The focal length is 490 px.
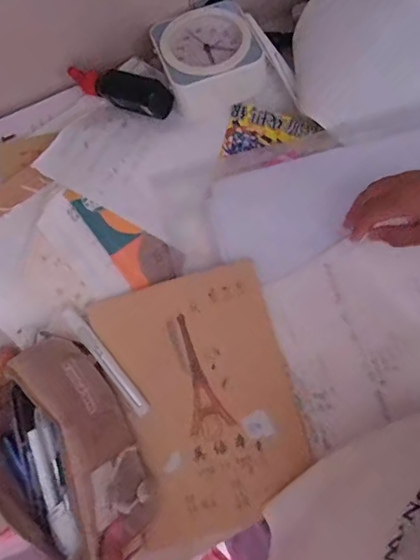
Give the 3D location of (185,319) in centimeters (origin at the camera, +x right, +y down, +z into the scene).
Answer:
(-2.4, 3.9, 52.4)

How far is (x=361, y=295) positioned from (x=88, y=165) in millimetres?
318

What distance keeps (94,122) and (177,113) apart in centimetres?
9.2

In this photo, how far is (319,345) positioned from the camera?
502mm

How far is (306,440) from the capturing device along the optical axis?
51.7 cm

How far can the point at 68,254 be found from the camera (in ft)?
1.766

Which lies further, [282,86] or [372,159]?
[282,86]

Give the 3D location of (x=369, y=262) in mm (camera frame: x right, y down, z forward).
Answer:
(162, -18, 487)

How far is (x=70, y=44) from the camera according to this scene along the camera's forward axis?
59.6 centimetres

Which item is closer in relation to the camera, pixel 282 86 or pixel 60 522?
pixel 60 522

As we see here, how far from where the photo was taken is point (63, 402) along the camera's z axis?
0.481 meters

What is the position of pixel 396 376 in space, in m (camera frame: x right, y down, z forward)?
(0.187, 0.096, 0.492)

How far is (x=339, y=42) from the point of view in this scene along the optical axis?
0.530 meters

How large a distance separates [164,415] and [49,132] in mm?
347

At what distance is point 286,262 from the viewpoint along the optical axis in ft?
1.640

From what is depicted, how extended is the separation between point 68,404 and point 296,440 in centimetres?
22.4

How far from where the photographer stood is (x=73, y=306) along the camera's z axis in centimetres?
54.1

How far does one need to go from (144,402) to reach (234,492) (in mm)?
128

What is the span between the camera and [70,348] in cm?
51.5

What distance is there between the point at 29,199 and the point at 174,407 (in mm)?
268

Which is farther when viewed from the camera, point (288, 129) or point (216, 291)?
point (288, 129)
